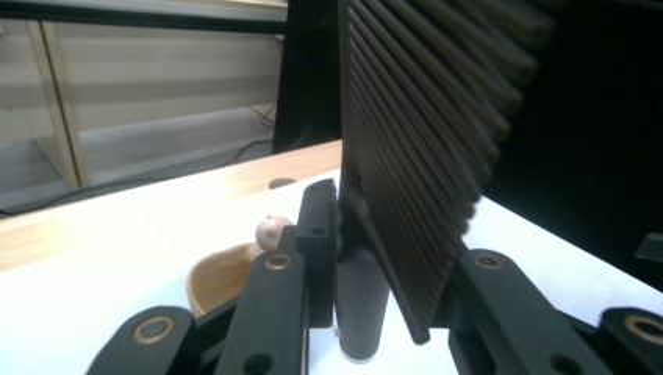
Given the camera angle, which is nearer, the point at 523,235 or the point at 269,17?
the point at 523,235

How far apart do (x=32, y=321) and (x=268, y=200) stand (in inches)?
9.31

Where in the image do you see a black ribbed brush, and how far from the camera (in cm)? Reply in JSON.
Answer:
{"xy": [422, 141], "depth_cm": 5.9}

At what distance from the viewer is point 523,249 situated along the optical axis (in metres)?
0.443

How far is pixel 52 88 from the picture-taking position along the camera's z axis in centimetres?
109.8

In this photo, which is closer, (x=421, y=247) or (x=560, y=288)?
(x=421, y=247)

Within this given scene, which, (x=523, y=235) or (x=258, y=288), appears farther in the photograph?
(x=523, y=235)

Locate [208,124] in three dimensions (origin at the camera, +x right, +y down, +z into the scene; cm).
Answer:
(-69.7, -36.1, 191.6)

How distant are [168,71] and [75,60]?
0.304 metres

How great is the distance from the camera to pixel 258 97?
1.732 m

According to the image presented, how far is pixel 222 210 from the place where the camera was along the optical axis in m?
0.386

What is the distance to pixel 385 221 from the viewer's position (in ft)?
0.261

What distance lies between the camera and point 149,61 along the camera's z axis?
127.2cm

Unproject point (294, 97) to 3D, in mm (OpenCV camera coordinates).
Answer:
(-154, -372, 1398)

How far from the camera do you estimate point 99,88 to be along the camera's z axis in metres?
1.201

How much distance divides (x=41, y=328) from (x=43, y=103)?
1.194 m

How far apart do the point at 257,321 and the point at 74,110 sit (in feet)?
4.801

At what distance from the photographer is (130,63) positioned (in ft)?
4.041
